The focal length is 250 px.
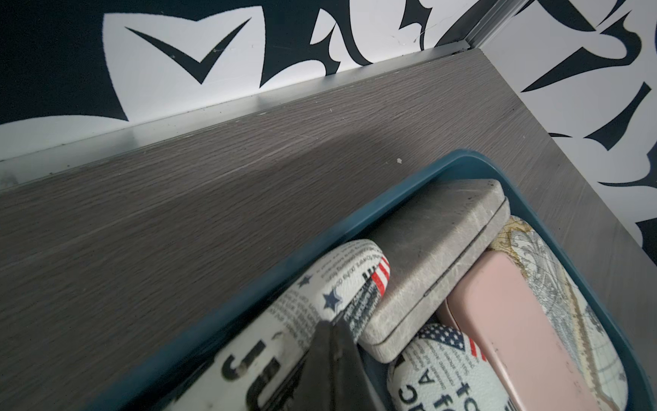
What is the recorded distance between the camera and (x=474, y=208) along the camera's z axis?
0.593 ft

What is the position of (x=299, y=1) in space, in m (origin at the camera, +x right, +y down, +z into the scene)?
(-0.025, -0.164, 0.210)

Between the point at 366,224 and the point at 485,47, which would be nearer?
the point at 366,224

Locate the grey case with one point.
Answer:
[428,258]

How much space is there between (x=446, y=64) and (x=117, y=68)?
47.1 centimetres

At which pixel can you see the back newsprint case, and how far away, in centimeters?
(311,302), 10.0 centimeters

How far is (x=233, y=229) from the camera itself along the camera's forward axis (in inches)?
7.72

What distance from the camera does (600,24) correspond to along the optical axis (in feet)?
1.377

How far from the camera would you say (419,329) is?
15.8cm

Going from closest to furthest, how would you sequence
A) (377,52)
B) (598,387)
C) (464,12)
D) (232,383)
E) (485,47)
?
1. (232,383)
2. (598,387)
3. (377,52)
4. (464,12)
5. (485,47)

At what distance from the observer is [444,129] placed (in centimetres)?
36.4

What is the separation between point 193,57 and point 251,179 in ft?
0.320

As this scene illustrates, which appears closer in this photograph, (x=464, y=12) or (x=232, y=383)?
(x=232, y=383)

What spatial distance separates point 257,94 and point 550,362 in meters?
0.314

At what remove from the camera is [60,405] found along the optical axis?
130mm

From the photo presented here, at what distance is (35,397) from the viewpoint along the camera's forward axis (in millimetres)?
128

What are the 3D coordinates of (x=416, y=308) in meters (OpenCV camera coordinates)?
(0.051, 0.055, 0.148)

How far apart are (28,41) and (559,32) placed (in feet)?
2.327

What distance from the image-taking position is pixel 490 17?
496 mm
